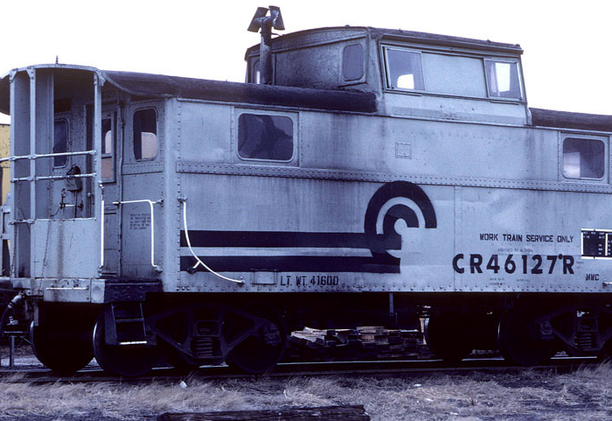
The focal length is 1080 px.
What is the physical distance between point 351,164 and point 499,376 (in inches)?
128

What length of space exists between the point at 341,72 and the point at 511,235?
3.07 m

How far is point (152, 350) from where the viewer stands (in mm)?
12355

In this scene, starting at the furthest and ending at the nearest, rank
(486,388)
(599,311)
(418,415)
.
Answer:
(599,311), (486,388), (418,415)

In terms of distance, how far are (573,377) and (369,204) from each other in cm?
336

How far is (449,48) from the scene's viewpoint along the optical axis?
13.8 metres

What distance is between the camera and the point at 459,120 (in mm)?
13608

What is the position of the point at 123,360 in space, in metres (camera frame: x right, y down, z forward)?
(-2.06, 1.69, 12.32)

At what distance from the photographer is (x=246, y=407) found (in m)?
10.5

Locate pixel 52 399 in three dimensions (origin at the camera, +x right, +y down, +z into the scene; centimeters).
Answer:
(-247, 185, 1068)

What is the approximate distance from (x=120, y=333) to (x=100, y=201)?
1460 mm

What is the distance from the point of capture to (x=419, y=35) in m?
13.5

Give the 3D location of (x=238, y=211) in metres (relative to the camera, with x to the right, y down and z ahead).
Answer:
(-0.77, 0.01, 12.41)

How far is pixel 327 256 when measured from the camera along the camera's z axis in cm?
1287

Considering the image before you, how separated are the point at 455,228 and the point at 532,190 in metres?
1.30

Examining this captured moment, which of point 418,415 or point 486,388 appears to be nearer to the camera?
point 418,415

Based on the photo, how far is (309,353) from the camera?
1495cm

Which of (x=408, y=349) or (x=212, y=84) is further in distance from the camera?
(x=408, y=349)

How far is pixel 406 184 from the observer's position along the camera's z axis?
1329cm

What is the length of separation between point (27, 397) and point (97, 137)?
2901 mm

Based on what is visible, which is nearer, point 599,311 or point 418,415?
point 418,415

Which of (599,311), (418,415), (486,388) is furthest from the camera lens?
(599,311)

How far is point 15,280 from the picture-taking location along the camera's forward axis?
41.3 feet
